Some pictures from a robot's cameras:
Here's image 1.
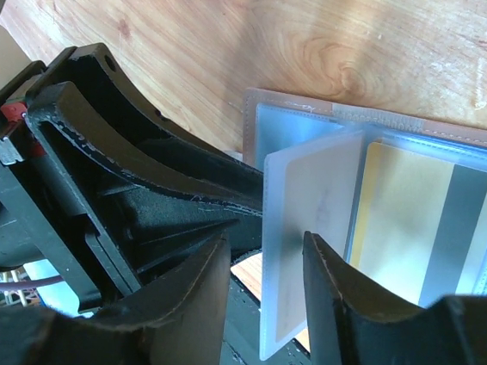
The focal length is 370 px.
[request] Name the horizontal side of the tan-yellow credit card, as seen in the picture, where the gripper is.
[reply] left
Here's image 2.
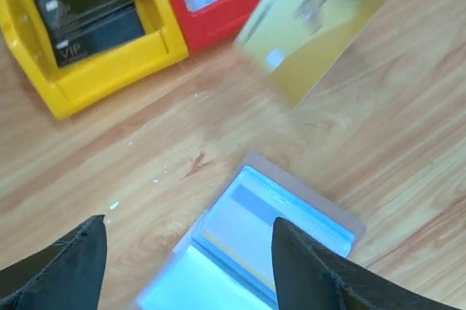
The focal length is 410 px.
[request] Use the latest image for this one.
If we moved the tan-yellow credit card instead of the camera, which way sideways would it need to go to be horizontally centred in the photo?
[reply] left
